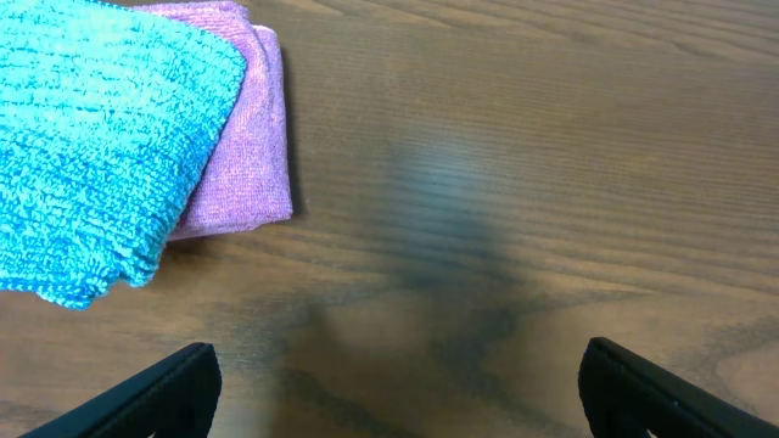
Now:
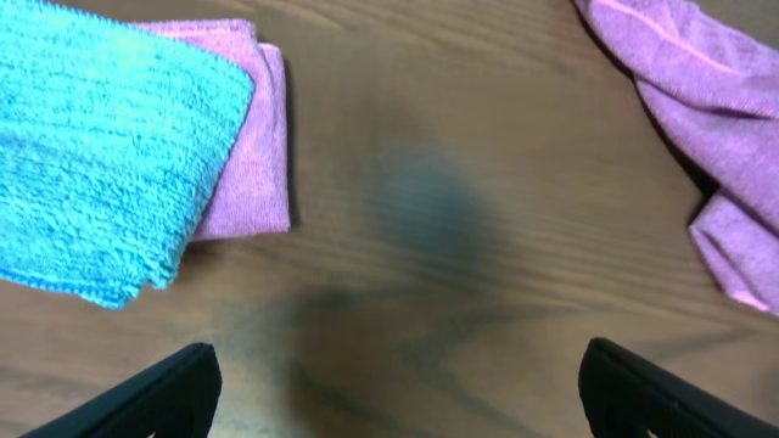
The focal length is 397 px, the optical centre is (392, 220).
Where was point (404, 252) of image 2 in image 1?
[426, 239]
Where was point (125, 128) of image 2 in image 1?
[96, 103]
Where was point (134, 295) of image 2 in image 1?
[102, 290]
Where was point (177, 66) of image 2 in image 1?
[157, 39]
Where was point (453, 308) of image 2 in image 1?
[489, 299]
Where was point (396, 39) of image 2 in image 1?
[399, 21]
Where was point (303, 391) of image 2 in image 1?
[316, 406]
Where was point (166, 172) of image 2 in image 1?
[141, 146]
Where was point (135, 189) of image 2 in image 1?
[103, 164]
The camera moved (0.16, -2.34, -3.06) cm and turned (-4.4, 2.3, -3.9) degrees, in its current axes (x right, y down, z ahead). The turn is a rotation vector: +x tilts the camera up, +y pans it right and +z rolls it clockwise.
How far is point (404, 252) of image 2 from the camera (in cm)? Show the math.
Match in image 1: (426, 239)
Lens distortion: small
Corrected for the turn = (426, 239) rotated by (4.4, -2.3, 3.9) degrees = (410, 210)
Shift in y = 210 - 252 = -42 px
Pixels from centre = 210 - 220 = -10 px
Depth = (focal length * move down - pixels from centre * move ahead) / shift = (397 * (-2.34) - (-10) * (-3.06)) / (-42) = (-928.98 - 30.6) / (-42) = -959.58 / (-42) = 22.8 cm
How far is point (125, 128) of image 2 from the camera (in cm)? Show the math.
Match in image 1: (96, 103)
Lens distortion: small
Corrected for the turn = (96, 103) rotated by (4.4, -2.3, 3.9) degrees = (72, 43)
Shift in y = 43 - 128 = -85 px
Pixels from centre = 43 - 220 = -177 px
Depth = (focal length * move down - pixels from centre * move ahead) / shift = (397 * (-2.34) - (-177) * (-3.06)) / (-85) = (-928.98 - 541.62) / (-85) = -1470.6 / (-85) = 17.3 cm
